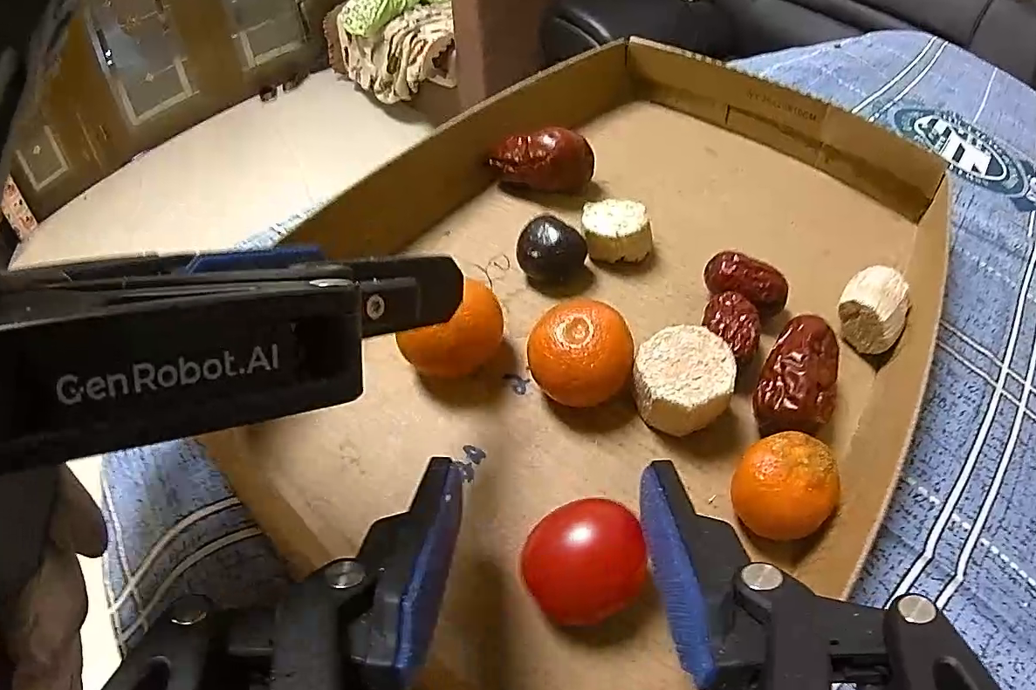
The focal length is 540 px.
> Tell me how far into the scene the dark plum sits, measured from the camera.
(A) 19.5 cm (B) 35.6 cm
A
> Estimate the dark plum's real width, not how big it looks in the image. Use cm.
2.5 cm.
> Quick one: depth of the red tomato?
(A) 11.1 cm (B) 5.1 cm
A
